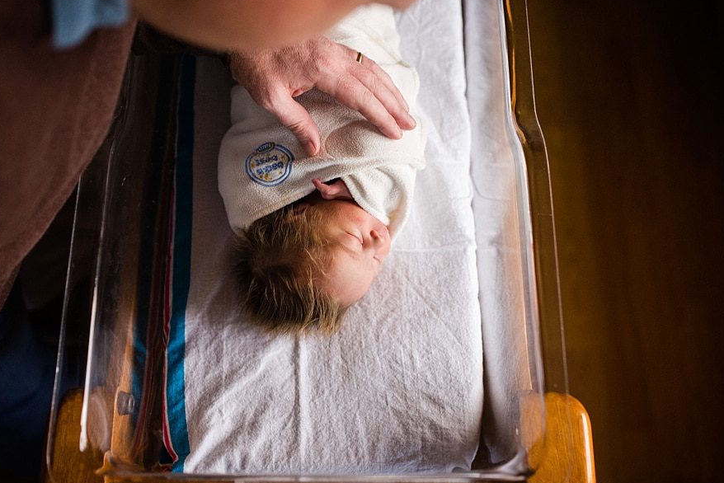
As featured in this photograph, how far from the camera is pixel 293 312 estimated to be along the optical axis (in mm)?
908

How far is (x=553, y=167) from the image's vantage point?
143cm

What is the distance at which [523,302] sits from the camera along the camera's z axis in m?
0.90

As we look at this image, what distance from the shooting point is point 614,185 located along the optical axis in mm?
1409

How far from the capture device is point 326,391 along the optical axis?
36.3 inches

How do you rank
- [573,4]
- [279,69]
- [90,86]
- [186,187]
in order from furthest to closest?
[573,4] → [186,187] → [279,69] → [90,86]

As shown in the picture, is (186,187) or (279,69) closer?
(279,69)

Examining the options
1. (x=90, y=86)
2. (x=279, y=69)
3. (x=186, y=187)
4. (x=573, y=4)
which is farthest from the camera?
(x=573, y=4)

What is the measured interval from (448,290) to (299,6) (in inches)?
25.2

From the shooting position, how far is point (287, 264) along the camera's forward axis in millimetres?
910

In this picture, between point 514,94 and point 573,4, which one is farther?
point 573,4

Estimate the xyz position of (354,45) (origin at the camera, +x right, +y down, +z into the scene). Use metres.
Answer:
(-0.01, -0.29, 0.98)

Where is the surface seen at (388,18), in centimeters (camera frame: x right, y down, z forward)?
(4, -36, 107)

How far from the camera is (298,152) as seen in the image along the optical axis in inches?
37.6

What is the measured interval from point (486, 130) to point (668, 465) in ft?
2.37

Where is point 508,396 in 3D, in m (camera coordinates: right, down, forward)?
(0.20, 0.21, 0.90)

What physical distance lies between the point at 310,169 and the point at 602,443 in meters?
0.78

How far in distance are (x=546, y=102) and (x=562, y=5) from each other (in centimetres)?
25

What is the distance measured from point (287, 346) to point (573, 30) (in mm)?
1035

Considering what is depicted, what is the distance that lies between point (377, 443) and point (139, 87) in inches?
25.5

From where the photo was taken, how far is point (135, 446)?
89 centimetres

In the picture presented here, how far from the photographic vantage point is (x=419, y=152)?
100 centimetres

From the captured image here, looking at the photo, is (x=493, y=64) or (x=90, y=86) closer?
(x=90, y=86)
